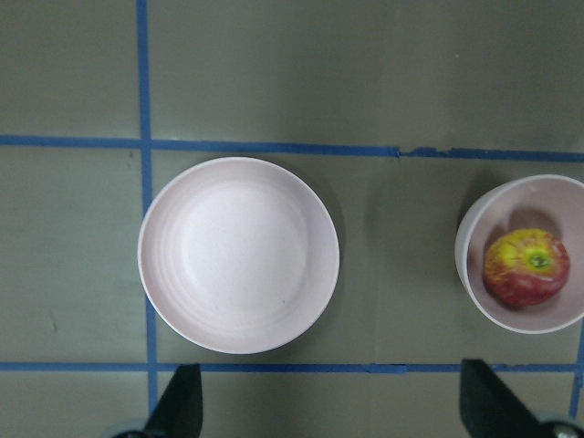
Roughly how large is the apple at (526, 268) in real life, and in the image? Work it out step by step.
Physical span ≈ 7.2 cm
Edges: (514, 231), (538, 303)
Apparent span = √((538 - 514)² + (303 - 231)²) = 76 px
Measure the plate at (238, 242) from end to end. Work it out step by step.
Physical span ≈ 20.0 cm
Edges: (138, 255), (338, 255)
Apparent span = 338 - 138 = 200 px
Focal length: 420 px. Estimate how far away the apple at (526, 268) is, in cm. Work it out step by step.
Depth = focal length · physical span / apparent span = 420 · 7.2 / 76 = 39.8 cm
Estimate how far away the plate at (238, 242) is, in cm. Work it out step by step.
Depth = focal length · physical span / apparent span = 420 · 20.0 / 200 = 42.0 cm
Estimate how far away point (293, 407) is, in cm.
48.1
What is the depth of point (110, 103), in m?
0.421
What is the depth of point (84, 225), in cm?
43.8
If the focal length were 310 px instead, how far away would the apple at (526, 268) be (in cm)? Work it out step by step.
Depth = focal length · physical span / apparent span = 310 · 7.2 / 76 = 29.4 cm
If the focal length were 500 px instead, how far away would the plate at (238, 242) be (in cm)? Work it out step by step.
Depth = focal length · physical span / apparent span = 500 · 20.0 / 200 = 50.0 cm
